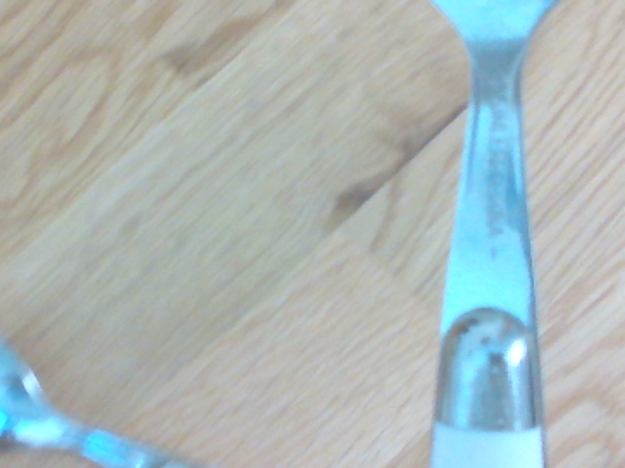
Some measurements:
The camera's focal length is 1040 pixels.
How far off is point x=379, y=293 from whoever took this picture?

25.6cm

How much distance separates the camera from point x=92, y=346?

24.6cm

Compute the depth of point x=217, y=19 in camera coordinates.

26.5cm

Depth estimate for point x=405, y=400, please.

25.2cm

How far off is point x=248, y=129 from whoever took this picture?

26.1cm

